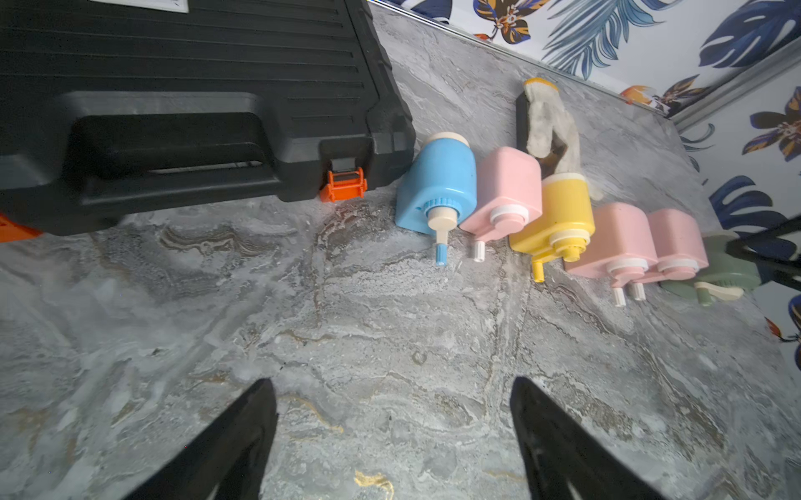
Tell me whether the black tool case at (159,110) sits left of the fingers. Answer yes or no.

Yes.

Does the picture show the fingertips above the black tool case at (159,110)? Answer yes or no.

No.

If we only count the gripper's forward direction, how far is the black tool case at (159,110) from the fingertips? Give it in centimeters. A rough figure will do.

About 14 centimeters.

